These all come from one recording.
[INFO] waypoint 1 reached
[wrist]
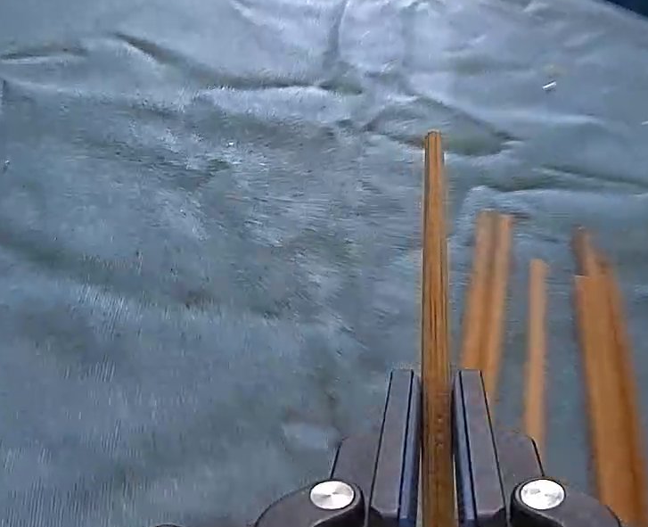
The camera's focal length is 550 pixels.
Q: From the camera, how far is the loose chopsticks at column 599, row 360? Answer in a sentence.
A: The estimated depth of the loose chopsticks at column 599, row 360 from the camera is 21.1 cm.
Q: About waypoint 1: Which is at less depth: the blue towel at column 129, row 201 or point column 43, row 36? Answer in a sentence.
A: Of the two, the blue towel at column 129, row 201 and point column 43, row 36, the one nearest the camera is the blue towel at column 129, row 201.
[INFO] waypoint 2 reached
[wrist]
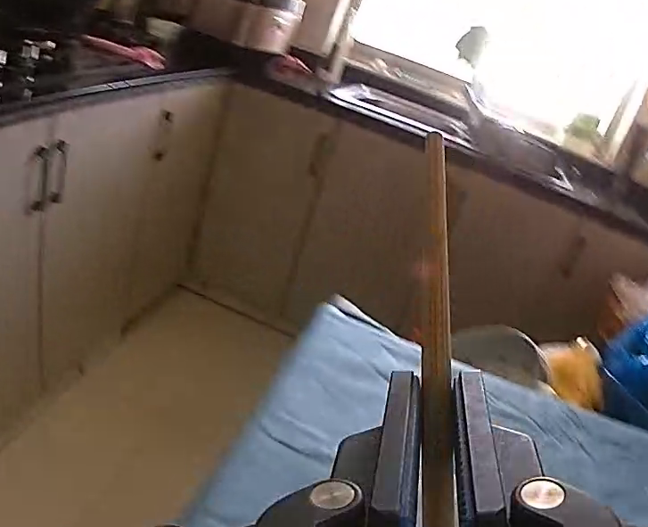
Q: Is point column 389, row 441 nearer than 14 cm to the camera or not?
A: Yes.
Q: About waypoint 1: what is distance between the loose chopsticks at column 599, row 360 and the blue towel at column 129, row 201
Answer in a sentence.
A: The vector from the loose chopsticks at column 599, row 360 to the blue towel at column 129, row 201 has a length of 21.1 cm.
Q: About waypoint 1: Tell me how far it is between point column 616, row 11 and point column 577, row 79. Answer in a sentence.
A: Measured point to point, point column 616, row 11 and point column 577, row 79 are 14.0 cm apart.
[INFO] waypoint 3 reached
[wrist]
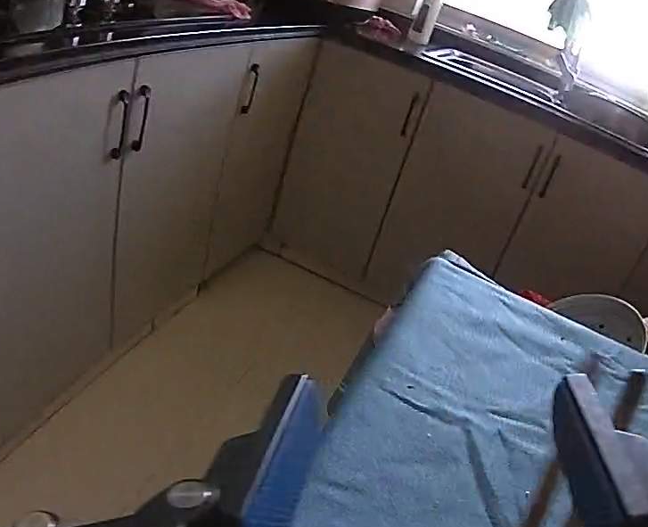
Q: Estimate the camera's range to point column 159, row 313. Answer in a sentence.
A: From where the picture was taken, point column 159, row 313 is about 139.1 cm away.
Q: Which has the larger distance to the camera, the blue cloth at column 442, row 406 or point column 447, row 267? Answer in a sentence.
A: Ranking the blue cloth at column 442, row 406 and point column 447, row 267 by depth, the farther comes out as point column 447, row 267.
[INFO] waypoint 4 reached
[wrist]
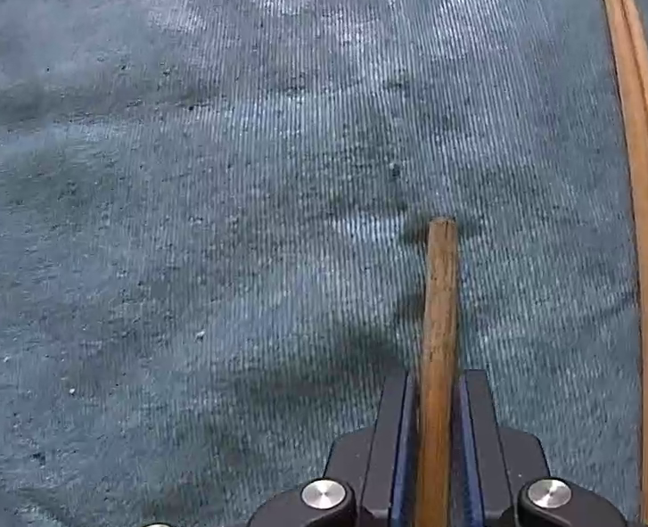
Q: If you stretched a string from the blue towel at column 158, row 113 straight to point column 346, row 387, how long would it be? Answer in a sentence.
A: Measured in 3D, the distance from the blue towel at column 158, row 113 to point column 346, row 387 is 9.5 cm.
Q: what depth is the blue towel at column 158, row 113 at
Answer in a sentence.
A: The image puts the blue towel at column 158, row 113 at a depth of 15.5 cm.
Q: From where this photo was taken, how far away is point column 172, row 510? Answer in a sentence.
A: The depth of point column 172, row 510 is 12.4 cm.
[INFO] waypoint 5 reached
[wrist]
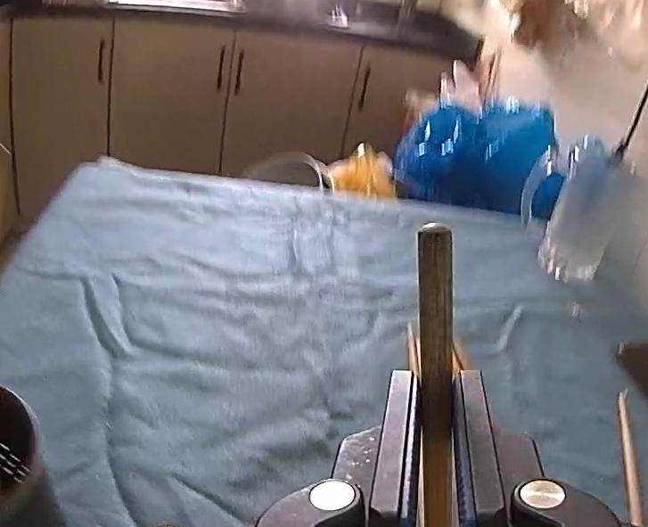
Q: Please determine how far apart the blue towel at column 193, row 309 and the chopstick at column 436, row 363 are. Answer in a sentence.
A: The Euclidean distance from the blue towel at column 193, row 309 to the chopstick at column 436, row 363 measures 39.0 cm.
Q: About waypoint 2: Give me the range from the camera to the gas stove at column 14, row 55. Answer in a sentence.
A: The depth of the gas stove at column 14, row 55 is 89.0 cm.
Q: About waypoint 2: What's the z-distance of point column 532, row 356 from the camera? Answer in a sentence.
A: Point column 532, row 356 is at a depth of 89.0 cm.
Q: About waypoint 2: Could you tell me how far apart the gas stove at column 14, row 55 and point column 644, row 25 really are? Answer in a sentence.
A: A string stretched from the gas stove at column 14, row 55 to point column 644, row 25 would measure 203.0 cm.
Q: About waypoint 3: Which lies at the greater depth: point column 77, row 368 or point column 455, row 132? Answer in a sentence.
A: Between point column 77, row 368 and point column 455, row 132, the more distant from the lens is point column 455, row 132.
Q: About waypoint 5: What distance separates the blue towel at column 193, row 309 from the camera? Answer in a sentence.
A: The depth of the blue towel at column 193, row 309 is 47.4 cm.
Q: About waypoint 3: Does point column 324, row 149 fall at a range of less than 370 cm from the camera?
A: Yes.
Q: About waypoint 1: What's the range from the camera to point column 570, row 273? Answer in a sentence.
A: The range from the camera to point column 570, row 273 is 23.6 cm.
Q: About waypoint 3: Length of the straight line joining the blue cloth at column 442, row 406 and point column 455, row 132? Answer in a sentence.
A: Between the blue cloth at column 442, row 406 and point column 455, row 132, the distance is 117.3 cm.
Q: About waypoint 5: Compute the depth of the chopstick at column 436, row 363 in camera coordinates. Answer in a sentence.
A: The estimated depth of the chopstick at column 436, row 363 from the camera is 11.0 cm.
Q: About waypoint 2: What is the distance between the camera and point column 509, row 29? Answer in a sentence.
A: Point column 509, row 29 sits 184.9 cm from the camera.
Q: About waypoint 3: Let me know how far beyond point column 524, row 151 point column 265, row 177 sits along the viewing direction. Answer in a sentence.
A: Relative to the camera, point column 265, row 177 is deeper than point column 524, row 151 by 24.6 cm.
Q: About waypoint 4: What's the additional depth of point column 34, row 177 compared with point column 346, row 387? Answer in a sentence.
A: Seen from the camera, point column 34, row 177 lies further off than point column 346, row 387 by about 2.4 cm.
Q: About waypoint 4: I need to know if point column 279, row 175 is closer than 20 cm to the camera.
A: Yes.
